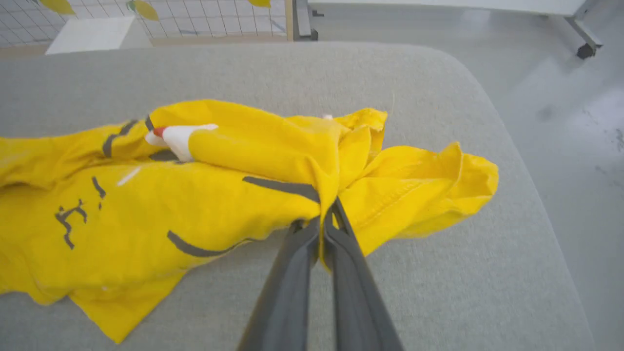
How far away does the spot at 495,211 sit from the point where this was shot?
235 millimetres

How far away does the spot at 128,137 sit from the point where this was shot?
196 millimetres

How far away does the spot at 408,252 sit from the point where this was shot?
212 millimetres

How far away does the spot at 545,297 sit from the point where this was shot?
201 millimetres

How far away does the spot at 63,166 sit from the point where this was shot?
190 millimetres

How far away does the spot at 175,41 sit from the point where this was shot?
775 millimetres

